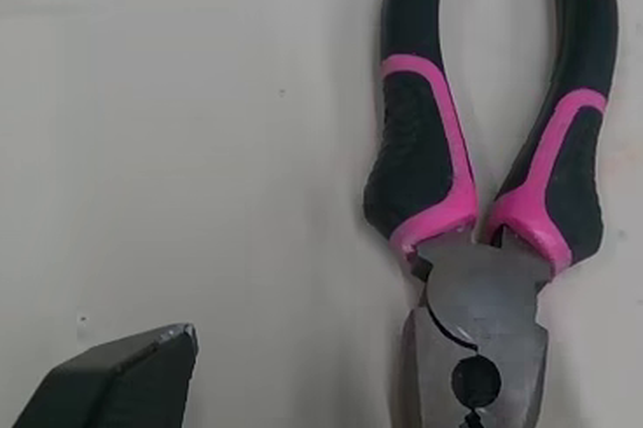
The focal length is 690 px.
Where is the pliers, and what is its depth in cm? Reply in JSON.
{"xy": [474, 343], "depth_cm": 13.3}
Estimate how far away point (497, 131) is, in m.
0.167
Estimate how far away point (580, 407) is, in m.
0.139
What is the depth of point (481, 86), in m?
0.172
